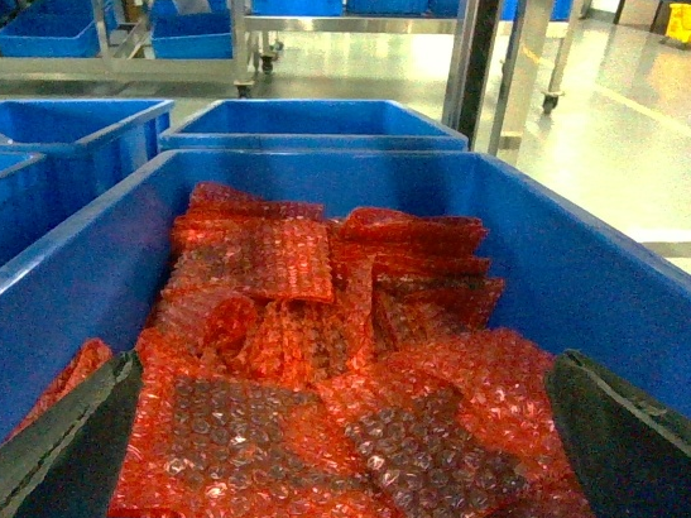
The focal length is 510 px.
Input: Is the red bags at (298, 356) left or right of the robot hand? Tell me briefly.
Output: Pretty sure it's left.
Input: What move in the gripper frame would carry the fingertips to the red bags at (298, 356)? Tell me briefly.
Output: You'd move 0.010 m left, 0.158 m down and 0.178 m forward.
